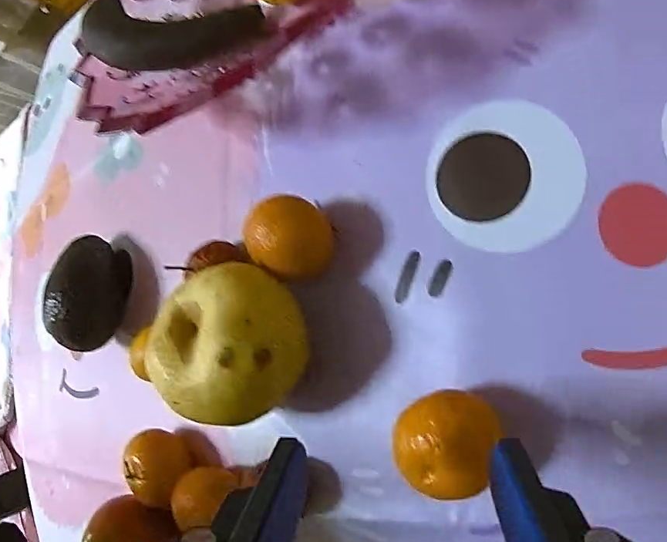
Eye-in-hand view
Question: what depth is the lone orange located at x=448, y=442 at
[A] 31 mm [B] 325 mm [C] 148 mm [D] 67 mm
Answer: C

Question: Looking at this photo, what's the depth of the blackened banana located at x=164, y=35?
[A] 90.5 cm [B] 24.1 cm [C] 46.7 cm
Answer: B

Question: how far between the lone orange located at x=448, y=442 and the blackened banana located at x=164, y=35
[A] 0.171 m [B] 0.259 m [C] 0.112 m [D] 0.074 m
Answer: B

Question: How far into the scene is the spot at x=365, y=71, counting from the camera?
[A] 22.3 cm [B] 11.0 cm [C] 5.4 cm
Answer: A

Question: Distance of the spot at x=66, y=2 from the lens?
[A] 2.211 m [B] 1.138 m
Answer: B

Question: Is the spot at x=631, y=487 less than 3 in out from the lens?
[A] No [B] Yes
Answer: A

